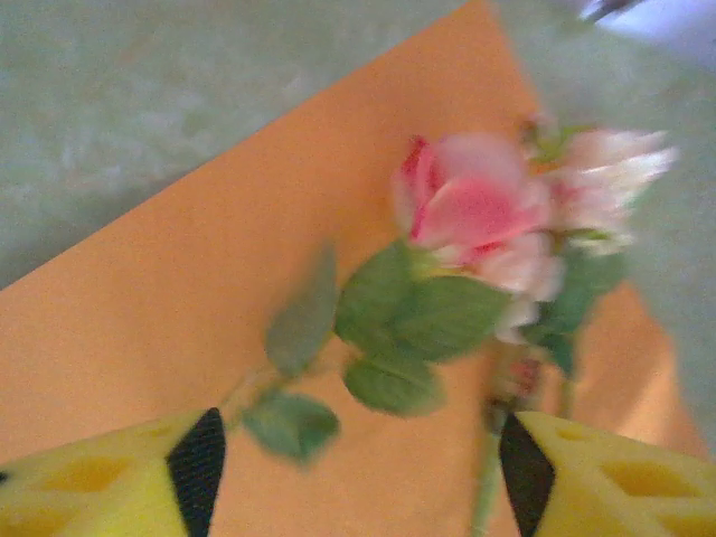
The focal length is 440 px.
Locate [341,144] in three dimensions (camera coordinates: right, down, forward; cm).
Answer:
(-0.9, -6.9, 24.5)

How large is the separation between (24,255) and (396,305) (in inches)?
6.47

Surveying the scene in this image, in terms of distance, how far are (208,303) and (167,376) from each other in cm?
3.8

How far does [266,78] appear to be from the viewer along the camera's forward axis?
0.744 ft

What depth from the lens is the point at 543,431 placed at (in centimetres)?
8.3

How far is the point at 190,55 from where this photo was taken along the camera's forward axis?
8.28 inches

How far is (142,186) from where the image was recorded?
0.20m

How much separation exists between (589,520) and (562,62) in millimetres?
347

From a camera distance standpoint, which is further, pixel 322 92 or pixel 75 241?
pixel 322 92

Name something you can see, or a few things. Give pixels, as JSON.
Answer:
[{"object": "pink bloom", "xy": [470, 207]}]

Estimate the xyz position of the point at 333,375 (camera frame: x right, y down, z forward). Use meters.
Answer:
(-0.013, 0.058, 0.239)

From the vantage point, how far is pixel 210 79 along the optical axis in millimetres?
214

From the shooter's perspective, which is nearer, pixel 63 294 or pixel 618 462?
pixel 618 462

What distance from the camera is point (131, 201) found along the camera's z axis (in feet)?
0.65

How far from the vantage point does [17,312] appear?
0.584ft

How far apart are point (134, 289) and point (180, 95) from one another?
0.307ft

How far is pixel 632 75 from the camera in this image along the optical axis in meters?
0.37

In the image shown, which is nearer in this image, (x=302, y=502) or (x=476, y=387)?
(x=302, y=502)
